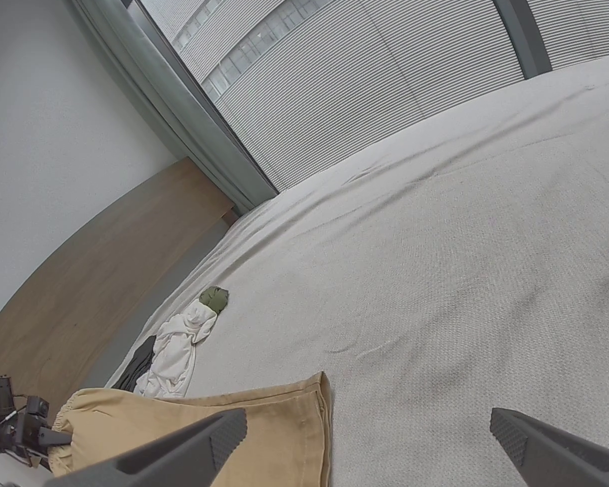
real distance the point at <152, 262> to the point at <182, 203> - 13.8 inches.
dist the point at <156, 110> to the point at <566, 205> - 65.1 inches.
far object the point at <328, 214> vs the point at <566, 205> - The point at <328, 214>.
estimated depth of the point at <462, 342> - 5.7 inches.
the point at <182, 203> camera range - 51.9 inches.
